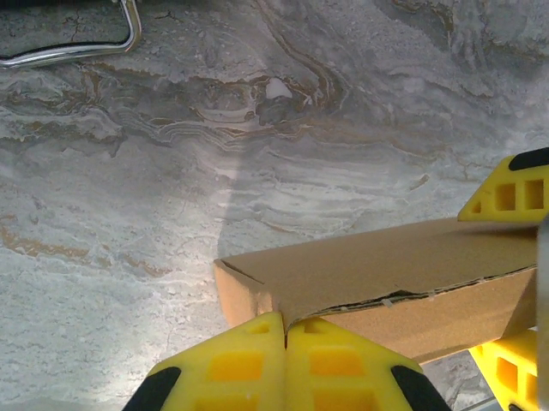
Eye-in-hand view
depth of pixel <423, 218>
Report lengths in centimeters. Format: JSON
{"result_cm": 29.5}

closest to cam between pixel <391, 80> and pixel <211, 169>? Format: JSON
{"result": "pixel <211, 169>"}

Checking: how far is pixel <343, 161> from pixel <130, 145>, in centimeters? Format: JSON
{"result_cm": 16.4}

Quick one: pixel <419, 64> nearer the lens than pixel <130, 145>? Format: JSON
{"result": false}

Pixel <343, 161> is how far from the camera, in centimeters? Format: JSON
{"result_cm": 28.1}

What is the depth value of pixel <366, 85>, in centimeters? Format: JSON
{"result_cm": 29.6}

